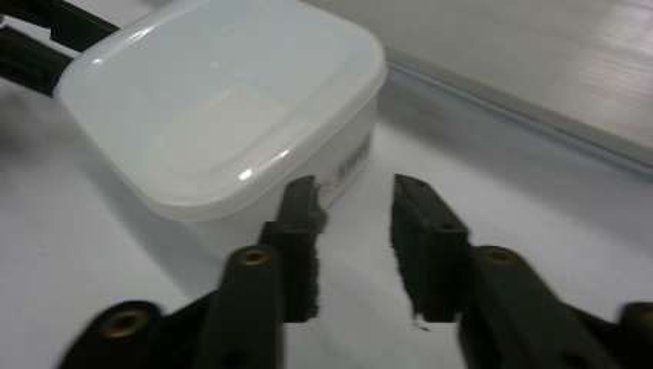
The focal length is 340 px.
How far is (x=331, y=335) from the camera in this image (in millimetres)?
141

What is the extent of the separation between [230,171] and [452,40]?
176 mm

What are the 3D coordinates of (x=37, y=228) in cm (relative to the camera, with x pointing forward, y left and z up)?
(18.4, 15.9, -2.5)

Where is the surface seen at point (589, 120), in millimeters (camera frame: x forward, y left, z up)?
(168, -133, 32)

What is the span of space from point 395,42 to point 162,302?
20.3 cm

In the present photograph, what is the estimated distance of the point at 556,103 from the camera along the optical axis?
6.95 inches

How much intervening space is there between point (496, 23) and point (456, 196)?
0.430ft

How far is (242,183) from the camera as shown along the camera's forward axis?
0.11m

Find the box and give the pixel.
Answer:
(224, 116)

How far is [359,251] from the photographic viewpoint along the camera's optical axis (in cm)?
16.0

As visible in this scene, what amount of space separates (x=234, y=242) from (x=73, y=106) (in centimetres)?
9.2

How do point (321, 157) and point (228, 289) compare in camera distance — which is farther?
point (321, 157)

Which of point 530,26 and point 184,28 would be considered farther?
point 530,26

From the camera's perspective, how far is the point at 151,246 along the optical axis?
17.2cm

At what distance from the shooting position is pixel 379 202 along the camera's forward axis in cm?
17.3

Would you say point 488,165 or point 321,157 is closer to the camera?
point 321,157

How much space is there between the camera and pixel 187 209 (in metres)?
0.11

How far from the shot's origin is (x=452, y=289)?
0.251 ft
